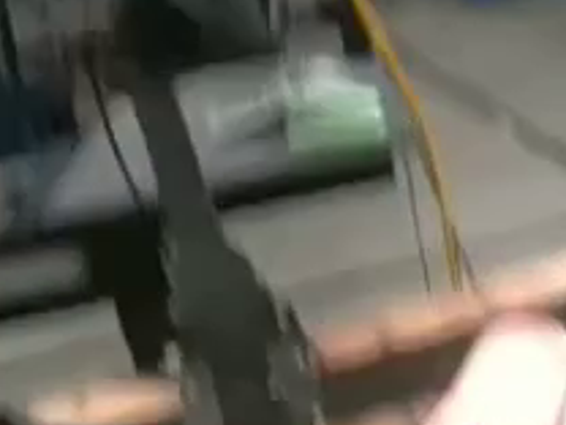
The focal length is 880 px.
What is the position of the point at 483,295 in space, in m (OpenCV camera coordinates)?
(0.218, 0.090, 0.932)

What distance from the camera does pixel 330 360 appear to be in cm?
85.1

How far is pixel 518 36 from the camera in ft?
18.011

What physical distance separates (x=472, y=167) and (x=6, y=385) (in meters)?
2.214

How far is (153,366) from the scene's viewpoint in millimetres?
1099

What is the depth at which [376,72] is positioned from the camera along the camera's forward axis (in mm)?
1185

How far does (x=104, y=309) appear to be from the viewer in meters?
1.134

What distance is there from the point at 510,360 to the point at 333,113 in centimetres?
56.9

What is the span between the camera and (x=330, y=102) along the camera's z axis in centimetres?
112.7

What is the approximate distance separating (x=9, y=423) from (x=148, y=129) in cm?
27.6

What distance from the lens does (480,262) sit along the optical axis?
10.100ft

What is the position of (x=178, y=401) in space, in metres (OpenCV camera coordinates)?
(-0.099, 0.184, 0.850)

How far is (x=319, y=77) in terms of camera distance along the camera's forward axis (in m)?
1.178

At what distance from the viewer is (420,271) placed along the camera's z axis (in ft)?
10.034

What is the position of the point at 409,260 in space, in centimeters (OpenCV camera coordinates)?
(46.7, 17.6, 317.5)

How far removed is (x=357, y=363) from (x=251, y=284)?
6.46 inches
